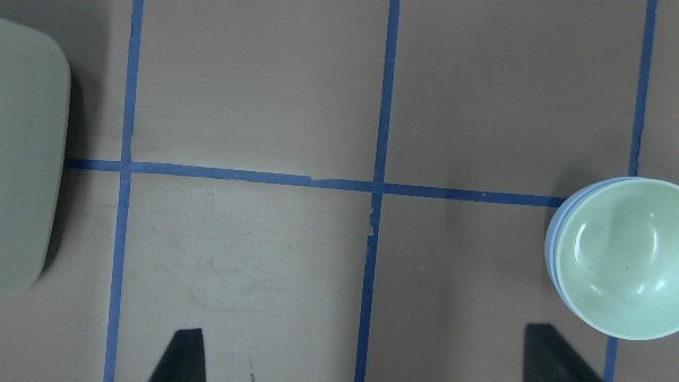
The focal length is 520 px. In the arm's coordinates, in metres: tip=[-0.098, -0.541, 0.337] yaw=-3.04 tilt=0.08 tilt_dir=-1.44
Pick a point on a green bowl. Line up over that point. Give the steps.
Green bowl: pixel (617, 244)
Going straight down, the gripper lands at: (334, 201)
Offset right in the image: about 0.265 m
Offset up in the image: about -0.041 m
Image right, in the arm's axes = (cos(yaw), sin(yaw)) = (cos(-3.04), sin(-3.04)) = (-0.995, -0.101)
Image up, in the arm's axes = (-sin(yaw), cos(yaw)) = (0.101, -0.995)
Move = offset right * image right + offset up * image up = 0.265 * (-0.995, -0.101) + (-0.041) * (0.101, -0.995) = (-0.268, 0.014) m
Goal = tip + move = (-0.098, -0.541) + (-0.268, 0.014) = (-0.366, -0.527) m
Length of the move = sqrt((-0.268)^2 + 0.014^2) = 0.268 m
Already lined up (within 0.02 m)? 0.268 >= 0.02, so no
